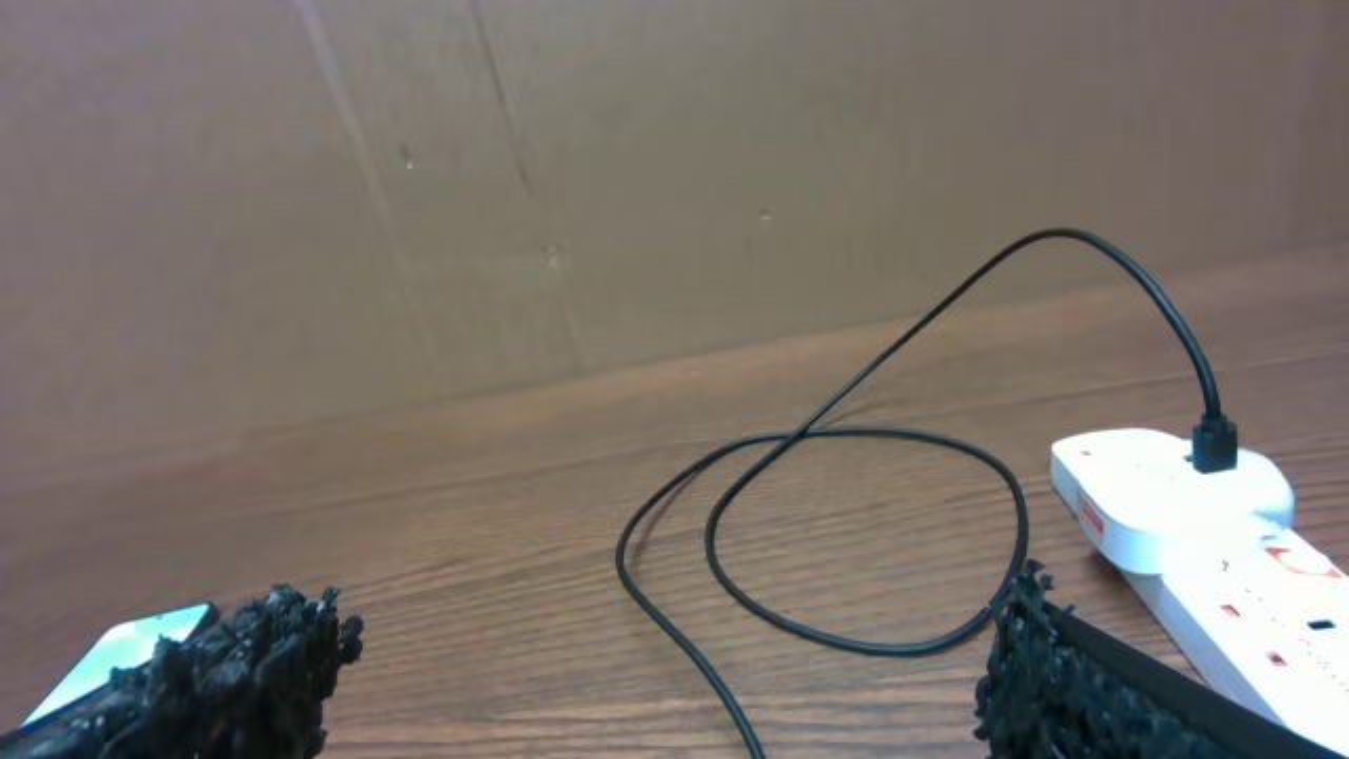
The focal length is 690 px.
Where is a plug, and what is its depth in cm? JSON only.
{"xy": [1215, 431], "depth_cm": 26.7}
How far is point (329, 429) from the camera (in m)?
0.689
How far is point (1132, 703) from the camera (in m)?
0.068
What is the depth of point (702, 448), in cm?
49.3
